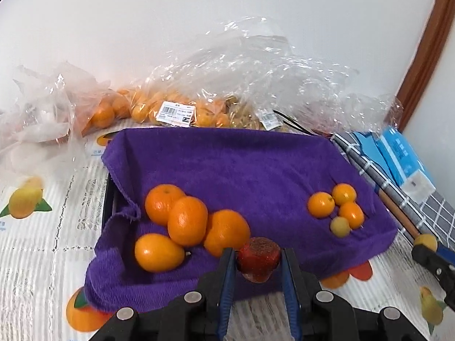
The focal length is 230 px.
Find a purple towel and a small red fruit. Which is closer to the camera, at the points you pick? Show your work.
Purple towel: at (262, 175), depth: about 30.1 cm
Small red fruit: at (257, 259), depth: about 11.1 cm
Comparison: 11.1 < 30.1
Answer: small red fruit
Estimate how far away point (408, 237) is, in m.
0.298
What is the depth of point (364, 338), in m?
0.064
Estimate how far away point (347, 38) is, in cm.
40.4
